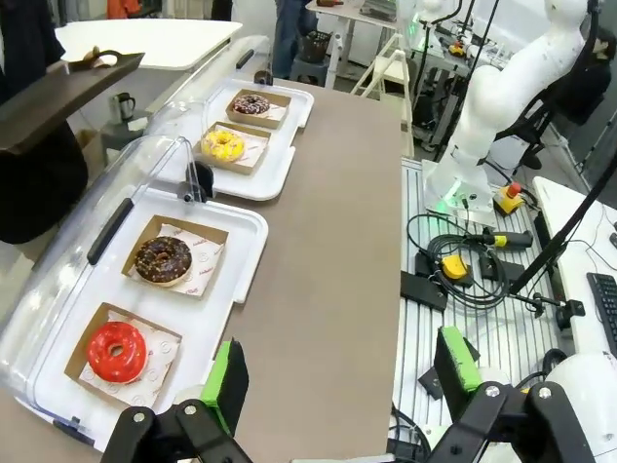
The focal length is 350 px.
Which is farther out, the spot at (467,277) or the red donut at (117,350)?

spot at (467,277)

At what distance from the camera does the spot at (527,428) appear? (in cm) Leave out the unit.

7.9

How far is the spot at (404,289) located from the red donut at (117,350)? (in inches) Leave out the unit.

23.1

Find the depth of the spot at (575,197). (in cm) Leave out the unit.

102.0

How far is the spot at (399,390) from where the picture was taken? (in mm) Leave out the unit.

623

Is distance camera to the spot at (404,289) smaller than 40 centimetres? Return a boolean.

false

